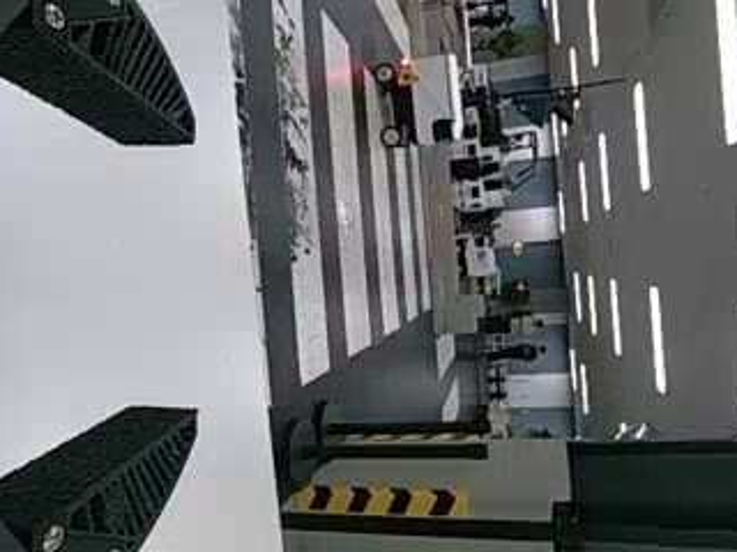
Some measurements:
Operator: Of the two, point x=360, y=369 and point x=673, y=67, which one is farther back?
Robot: point x=673, y=67
Operator: Of the two, point x=452, y=491 and point x=666, y=189, which one is farther back?
Robot: point x=666, y=189
Operator: Of the two, point x=291, y=380 and point x=424, y=86, which one is farther back?
Robot: point x=424, y=86
Operator: camera to point x=411, y=102 distance pls
Robot: 4.44 m
Operator: Point x=411, y=102 to point x=666, y=189, how far?
Robot: 2.90 m
